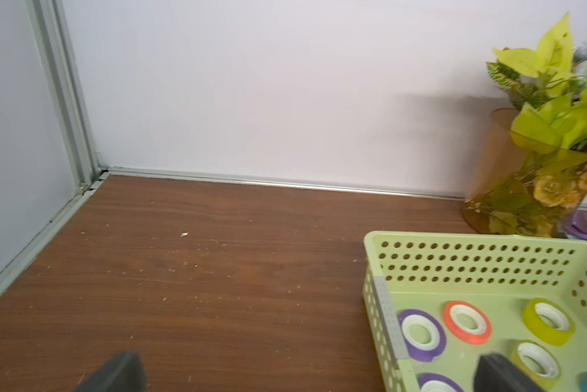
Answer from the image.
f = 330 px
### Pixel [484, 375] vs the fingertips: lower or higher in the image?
Lower.

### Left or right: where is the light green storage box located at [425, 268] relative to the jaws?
Right.

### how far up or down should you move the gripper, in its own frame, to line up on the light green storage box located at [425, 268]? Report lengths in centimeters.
Down by 19.4 centimeters.

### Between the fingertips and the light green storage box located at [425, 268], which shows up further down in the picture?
The fingertips.

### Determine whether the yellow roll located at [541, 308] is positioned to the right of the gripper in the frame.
Yep.

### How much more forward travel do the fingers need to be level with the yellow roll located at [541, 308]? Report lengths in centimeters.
~22.1 centimeters.

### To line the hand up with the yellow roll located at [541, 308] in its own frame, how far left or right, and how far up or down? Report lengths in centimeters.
Right by 27.8 centimeters, down by 23.4 centimeters.

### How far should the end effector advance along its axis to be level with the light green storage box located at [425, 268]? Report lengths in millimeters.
~241 millimeters.

